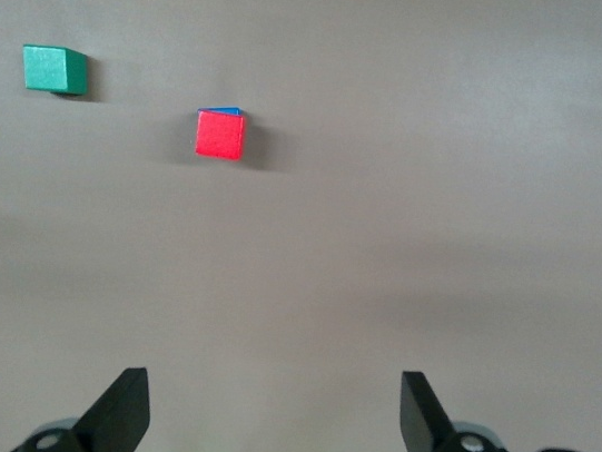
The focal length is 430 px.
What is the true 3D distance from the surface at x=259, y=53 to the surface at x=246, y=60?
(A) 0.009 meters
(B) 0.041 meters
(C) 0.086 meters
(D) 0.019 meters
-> (D) 0.019 meters
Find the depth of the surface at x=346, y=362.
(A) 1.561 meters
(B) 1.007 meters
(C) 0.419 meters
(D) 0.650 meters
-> (D) 0.650 meters
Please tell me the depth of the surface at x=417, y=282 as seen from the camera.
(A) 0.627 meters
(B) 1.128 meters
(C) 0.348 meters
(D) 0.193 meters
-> (A) 0.627 meters
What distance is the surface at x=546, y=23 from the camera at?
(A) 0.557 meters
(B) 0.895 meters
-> (A) 0.557 meters
